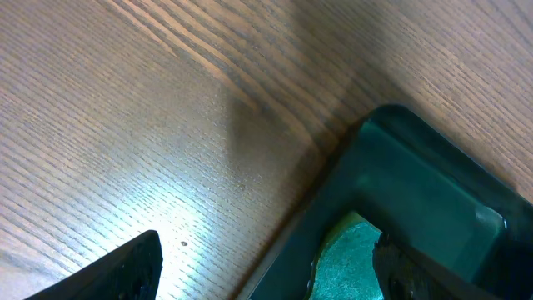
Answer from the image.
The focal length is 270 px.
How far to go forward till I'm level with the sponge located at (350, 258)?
2.7 inches
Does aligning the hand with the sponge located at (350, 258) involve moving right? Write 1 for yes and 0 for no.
1
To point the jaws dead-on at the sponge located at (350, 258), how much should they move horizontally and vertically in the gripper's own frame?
2.4 inches to the right and 3.3 inches down
